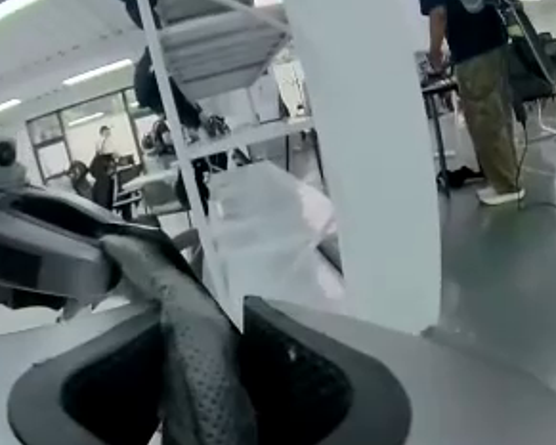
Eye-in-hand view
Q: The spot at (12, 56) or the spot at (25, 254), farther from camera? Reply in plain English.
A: the spot at (12, 56)
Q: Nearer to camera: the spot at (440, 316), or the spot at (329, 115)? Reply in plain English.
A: The closer one is the spot at (329, 115).
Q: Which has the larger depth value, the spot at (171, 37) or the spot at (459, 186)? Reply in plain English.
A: The spot at (459, 186), I'd say.
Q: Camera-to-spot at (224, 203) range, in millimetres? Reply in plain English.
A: Looks like 1695 mm.
